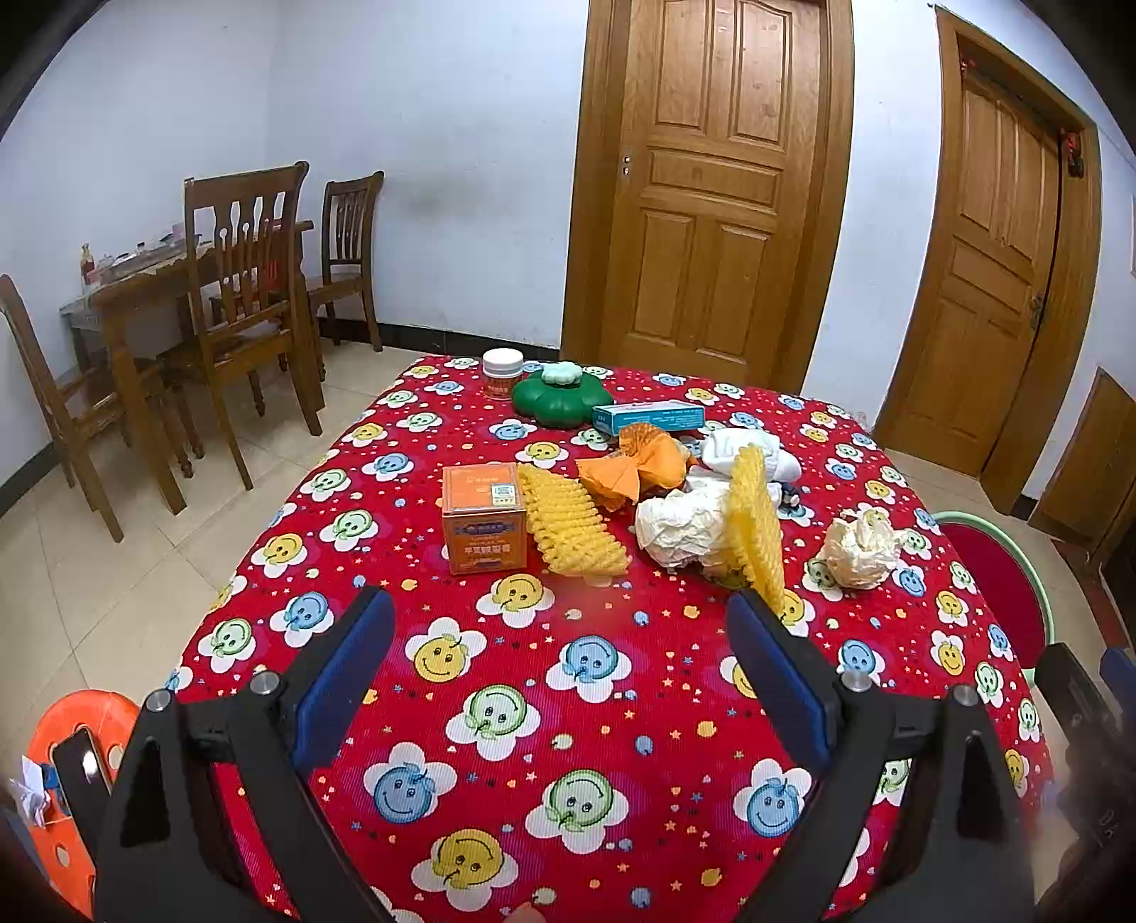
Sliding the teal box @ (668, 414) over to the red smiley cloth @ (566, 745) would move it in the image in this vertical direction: down.
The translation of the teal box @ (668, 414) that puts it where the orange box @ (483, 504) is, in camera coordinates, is 5.1 inches to the left, 2.5 inches down and 5.4 inches back.
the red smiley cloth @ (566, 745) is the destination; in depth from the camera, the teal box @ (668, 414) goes closer
